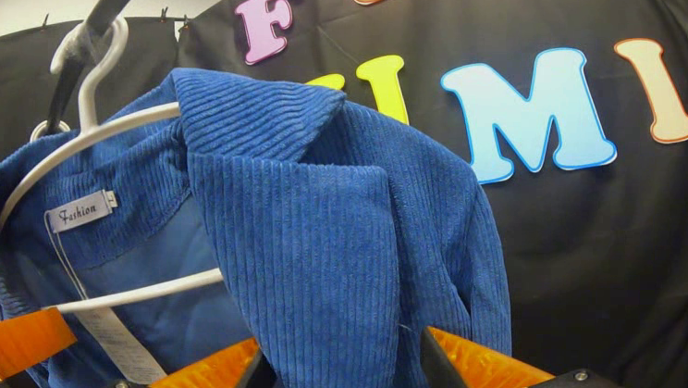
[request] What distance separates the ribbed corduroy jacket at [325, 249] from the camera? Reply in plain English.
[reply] It's 12.3 centimetres away.
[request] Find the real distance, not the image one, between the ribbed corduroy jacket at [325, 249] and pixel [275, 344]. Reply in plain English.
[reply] Somewhere around 5.4 centimetres.
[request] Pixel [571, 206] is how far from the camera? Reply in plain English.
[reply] Looks like 57.1 centimetres.
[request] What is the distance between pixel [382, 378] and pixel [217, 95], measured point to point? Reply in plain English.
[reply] ~18.0 centimetres
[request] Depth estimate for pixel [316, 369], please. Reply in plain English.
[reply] Around 11.3 centimetres.
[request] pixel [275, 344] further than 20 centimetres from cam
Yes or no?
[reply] No.
